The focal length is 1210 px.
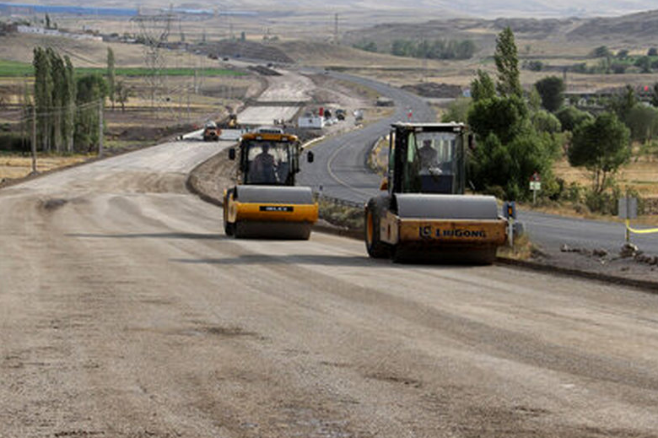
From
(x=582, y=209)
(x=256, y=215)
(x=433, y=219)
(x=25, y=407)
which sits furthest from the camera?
(x=582, y=209)

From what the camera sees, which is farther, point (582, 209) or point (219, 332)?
point (582, 209)

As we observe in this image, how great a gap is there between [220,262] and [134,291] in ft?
24.7

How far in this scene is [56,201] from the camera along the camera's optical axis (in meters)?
71.0

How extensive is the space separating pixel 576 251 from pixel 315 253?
24.3 ft

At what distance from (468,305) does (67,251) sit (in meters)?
16.6

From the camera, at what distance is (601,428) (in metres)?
12.1

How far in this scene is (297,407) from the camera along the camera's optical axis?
1276cm

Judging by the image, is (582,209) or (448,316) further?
(582,209)

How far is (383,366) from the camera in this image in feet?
49.8

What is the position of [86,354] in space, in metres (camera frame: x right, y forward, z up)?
(-3.20, 15.88, -1.78)

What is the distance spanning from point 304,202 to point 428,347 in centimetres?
2307

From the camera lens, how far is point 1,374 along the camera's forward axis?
14477mm

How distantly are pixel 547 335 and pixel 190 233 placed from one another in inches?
1136

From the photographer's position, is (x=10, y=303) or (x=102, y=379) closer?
(x=102, y=379)

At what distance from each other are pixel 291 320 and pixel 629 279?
35.9 ft

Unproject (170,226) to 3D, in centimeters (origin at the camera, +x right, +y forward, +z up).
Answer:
(-662, 5052, -32)

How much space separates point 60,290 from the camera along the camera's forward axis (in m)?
23.6

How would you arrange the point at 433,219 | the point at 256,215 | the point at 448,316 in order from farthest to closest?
the point at 256,215 → the point at 433,219 → the point at 448,316

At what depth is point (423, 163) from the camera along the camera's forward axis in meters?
32.2

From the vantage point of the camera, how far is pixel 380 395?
1343 centimetres

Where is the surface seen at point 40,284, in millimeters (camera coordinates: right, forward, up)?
(-5951, 24808, -1360)

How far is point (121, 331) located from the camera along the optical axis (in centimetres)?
1797
